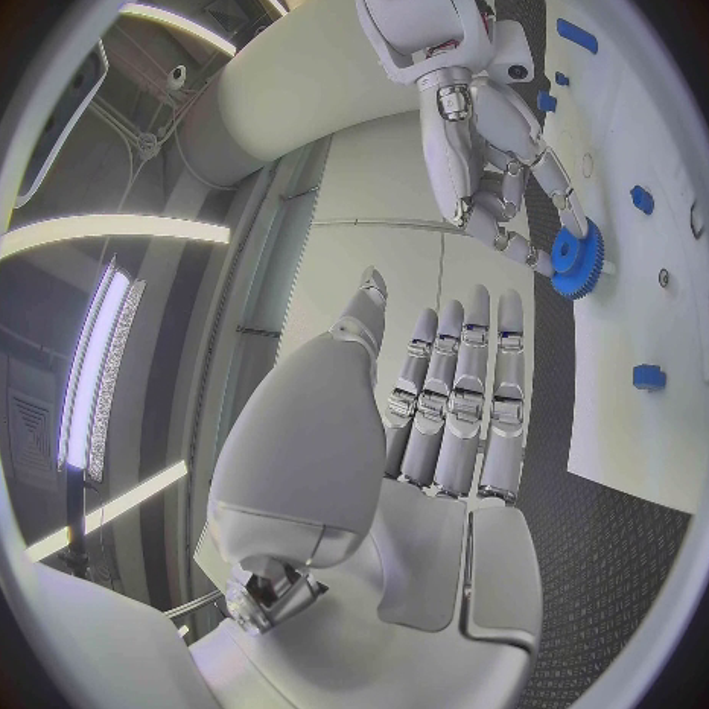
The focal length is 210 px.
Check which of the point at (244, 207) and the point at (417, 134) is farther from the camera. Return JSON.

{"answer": "point at (244, 207)"}

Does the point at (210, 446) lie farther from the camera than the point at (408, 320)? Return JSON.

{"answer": true}

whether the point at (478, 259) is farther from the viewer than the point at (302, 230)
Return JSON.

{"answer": false}

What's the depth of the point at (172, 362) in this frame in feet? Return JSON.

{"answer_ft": 5.4}

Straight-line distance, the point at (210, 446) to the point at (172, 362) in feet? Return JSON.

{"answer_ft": 2.6}

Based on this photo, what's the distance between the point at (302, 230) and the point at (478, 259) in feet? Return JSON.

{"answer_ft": 5.2}

